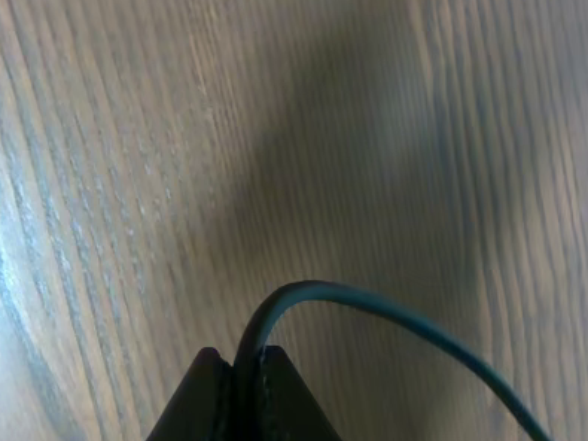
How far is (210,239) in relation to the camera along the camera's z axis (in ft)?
0.62

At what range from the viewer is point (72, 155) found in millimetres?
166

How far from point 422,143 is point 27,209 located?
168mm

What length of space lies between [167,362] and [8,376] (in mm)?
57

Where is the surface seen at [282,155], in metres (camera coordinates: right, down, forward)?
(-0.005, -0.027, 0.199)

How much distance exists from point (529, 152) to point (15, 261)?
0.784 feet

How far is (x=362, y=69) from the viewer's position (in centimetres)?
21.1

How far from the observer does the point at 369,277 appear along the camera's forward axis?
0.22m

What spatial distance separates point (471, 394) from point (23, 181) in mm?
226

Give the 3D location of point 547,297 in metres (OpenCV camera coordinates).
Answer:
(0.130, 0.040, 0.266)

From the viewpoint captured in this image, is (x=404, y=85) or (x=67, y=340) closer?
(x=67, y=340)

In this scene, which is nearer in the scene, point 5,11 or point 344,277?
point 5,11

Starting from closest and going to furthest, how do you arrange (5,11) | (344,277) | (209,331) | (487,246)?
(5,11)
(209,331)
(344,277)
(487,246)

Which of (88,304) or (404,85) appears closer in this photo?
(88,304)

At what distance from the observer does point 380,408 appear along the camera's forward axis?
0.753 ft

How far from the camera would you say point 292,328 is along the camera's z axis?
0.681ft

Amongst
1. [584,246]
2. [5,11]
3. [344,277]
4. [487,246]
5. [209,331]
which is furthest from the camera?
[584,246]

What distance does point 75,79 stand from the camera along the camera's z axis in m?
0.16

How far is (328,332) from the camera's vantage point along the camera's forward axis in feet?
0.70

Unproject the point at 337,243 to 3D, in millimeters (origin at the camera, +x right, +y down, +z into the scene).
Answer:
(18, 10, 213)

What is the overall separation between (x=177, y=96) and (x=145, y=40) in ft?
0.08

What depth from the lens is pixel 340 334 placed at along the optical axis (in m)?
0.22

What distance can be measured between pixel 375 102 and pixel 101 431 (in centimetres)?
17.5
